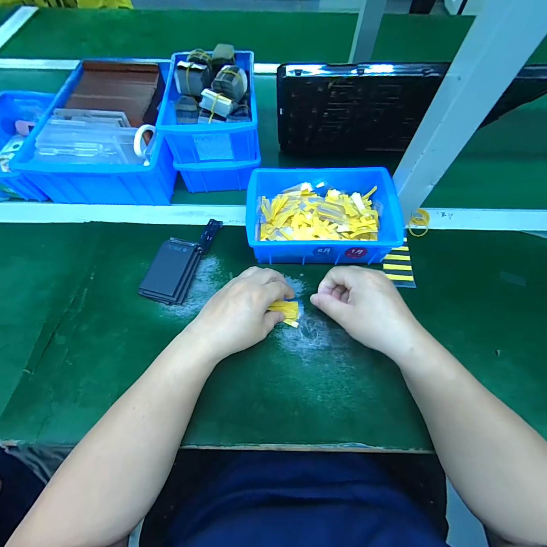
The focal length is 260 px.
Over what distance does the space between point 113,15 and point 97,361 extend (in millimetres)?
996

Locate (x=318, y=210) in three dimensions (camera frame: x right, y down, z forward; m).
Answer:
(0.067, -0.094, 0.389)

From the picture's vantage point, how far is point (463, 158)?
1811 mm

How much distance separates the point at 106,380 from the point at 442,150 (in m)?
0.47

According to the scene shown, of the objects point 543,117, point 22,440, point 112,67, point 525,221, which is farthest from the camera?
point 543,117

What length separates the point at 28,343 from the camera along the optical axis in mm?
334

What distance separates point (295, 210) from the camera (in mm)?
387

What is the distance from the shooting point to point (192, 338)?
10.34 inches

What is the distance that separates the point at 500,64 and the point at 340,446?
1.260 ft

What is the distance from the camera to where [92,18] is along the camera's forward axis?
78.0 centimetres

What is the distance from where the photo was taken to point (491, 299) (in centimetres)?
36.7

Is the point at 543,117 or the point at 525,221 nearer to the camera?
the point at 525,221

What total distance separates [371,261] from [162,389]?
301mm

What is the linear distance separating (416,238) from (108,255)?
467 mm

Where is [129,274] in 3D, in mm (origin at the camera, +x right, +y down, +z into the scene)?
(-207, 2, 379)

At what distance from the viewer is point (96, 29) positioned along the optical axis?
0.76 m

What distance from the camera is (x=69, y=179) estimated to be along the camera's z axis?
1.310 ft

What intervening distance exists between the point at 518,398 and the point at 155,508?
21.13 inches

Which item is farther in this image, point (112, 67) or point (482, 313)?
point (112, 67)

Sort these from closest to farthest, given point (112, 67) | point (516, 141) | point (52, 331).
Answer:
point (52, 331)
point (112, 67)
point (516, 141)

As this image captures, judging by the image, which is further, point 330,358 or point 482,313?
point 482,313

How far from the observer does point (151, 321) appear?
347mm

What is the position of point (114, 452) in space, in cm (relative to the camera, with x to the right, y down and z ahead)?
(-13.4, 15.2, 22.2)
